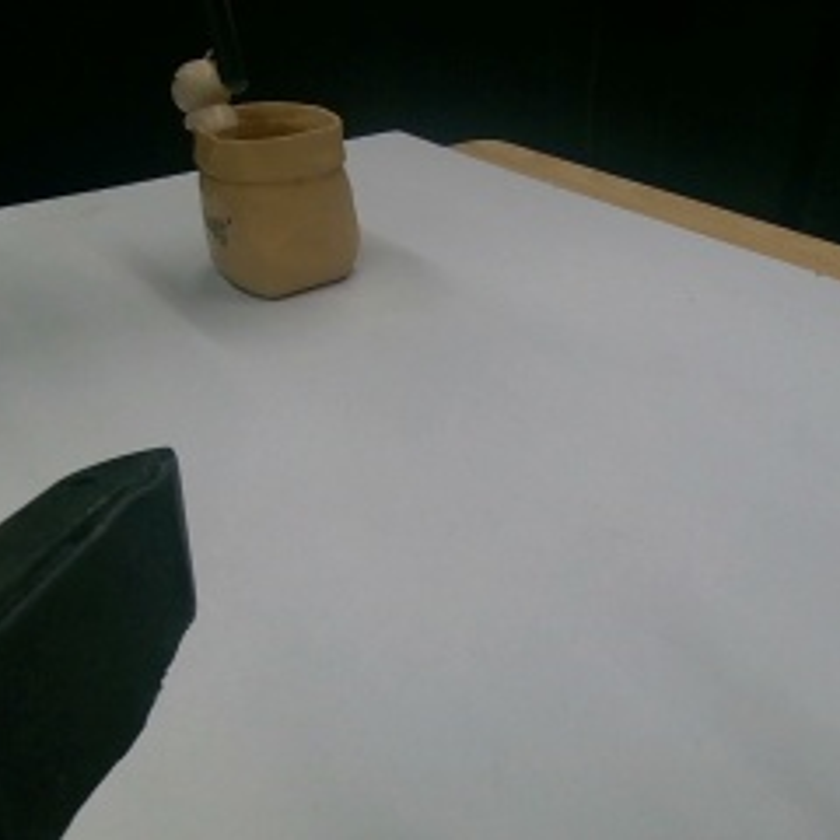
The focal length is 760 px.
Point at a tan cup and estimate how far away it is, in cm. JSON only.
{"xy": [271, 166], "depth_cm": 34.4}
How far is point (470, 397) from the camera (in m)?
0.306
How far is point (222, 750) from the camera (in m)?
0.177
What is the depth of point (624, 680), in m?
0.194
